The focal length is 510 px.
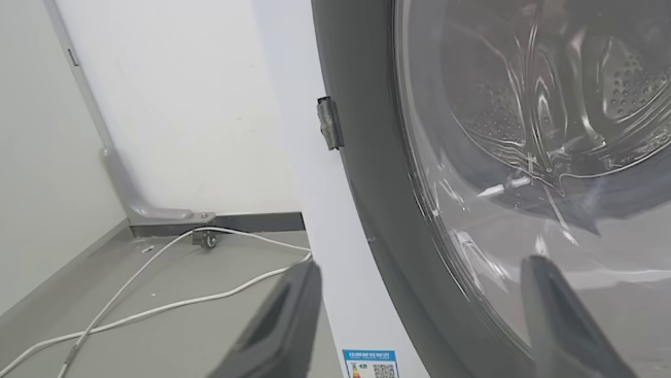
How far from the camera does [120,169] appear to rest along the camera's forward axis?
1.34 meters

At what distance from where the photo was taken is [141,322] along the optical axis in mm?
1083

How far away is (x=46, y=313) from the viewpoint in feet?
3.81

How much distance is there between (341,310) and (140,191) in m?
0.91

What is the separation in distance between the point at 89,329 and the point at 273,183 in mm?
484

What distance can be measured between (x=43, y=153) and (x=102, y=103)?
18.9 cm

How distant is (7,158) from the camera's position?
1.09m

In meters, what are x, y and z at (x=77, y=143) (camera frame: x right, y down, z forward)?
(-0.558, -0.094, 1.248)

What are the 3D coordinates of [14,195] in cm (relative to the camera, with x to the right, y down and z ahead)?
(-60.8, 1.7, 109.8)

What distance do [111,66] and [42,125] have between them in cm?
19.0

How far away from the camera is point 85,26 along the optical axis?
1.22 meters

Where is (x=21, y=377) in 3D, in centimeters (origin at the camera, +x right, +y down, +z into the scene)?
(-56.9, 34.7, 100.2)

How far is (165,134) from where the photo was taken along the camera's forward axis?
1.28 meters

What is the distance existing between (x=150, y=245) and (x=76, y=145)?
0.960 ft

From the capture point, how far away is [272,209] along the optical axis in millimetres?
1308

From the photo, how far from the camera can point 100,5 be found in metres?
1.18

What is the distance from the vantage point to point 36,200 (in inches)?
44.93
